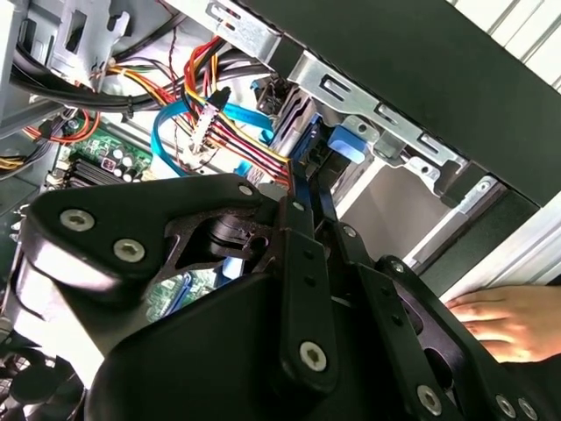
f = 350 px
[request] How far off is the point at (402,253) from whoever took this picture (meters)? Reply in plain English.
[reply] The camera's distance to the point at (402,253) comes out to 0.176 m.
[request] Which is at a greater distance from the camera, the point at (294,200) or the point at (135,87)? Reply in plain English.
[reply] Of the point at (294,200) and the point at (135,87), the more remote from the camera is the point at (135,87).
[request] distance from camera to the point at (387,288) (meters)? Reply in plain English.
[reply] The distance between the lens and the point at (387,288) is 0.097 m.
[request] What's the camera's distance to the point at (347,16) (meters)? Reply in plain English.
[reply] The camera sees the point at (347,16) at a depth of 0.114 m.
[request] For my depth test, please say which of the point at (326,233) and the point at (294,153) is the farther object. Reply in plain English.
[reply] Looking at the point at (326,233) and the point at (294,153), the one further back is the point at (294,153).
[request] The point at (347,16) from the point at (294,153), distance (meters)? Reply in plain English.
[reply] The estimated distance from the point at (294,153) to the point at (347,16) is 0.064 m.
